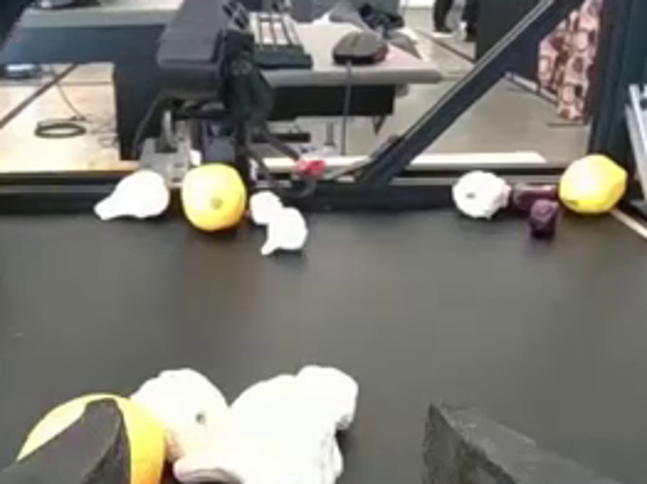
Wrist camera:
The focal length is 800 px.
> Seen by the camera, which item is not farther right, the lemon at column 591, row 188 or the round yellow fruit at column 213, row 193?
the round yellow fruit
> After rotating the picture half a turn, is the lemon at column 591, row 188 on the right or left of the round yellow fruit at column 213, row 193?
left
